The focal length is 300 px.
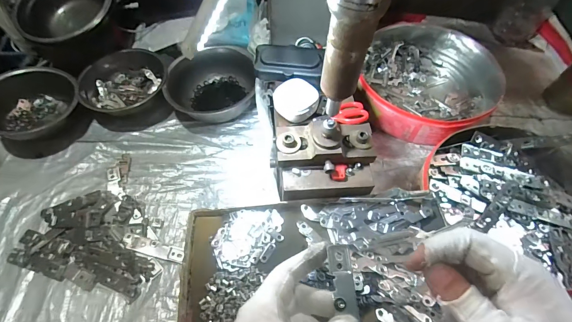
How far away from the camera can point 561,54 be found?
61.1 cm

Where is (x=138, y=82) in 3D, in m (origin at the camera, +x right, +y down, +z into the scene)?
(-0.266, -0.141, 0.548)

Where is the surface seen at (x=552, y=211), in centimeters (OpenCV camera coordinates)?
(39.0, 7.3, 44.6)

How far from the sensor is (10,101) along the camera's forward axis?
20.34 inches

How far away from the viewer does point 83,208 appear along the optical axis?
437mm

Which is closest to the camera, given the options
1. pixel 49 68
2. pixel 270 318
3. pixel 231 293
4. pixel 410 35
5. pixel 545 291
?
pixel 545 291

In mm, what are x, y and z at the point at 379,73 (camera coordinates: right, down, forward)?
(181, -169, 591)

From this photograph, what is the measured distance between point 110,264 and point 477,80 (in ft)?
2.250

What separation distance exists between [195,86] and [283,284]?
0.442 meters

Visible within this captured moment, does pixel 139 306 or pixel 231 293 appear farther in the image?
pixel 139 306

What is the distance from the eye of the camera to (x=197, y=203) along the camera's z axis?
0.460m

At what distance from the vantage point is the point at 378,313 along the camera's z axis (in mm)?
323

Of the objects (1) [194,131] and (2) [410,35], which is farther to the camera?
(2) [410,35]

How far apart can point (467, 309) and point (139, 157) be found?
0.472m

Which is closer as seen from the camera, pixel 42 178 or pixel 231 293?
pixel 231 293

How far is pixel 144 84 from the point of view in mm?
545

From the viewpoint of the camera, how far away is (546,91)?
0.572 metres

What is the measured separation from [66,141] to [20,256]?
0.636ft

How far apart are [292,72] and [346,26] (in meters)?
0.218

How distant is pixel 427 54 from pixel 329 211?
44.2cm

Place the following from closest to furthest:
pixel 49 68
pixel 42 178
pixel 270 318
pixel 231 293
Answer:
1. pixel 270 318
2. pixel 231 293
3. pixel 42 178
4. pixel 49 68

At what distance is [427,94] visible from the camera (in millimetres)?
572

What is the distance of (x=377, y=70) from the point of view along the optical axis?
59.3cm
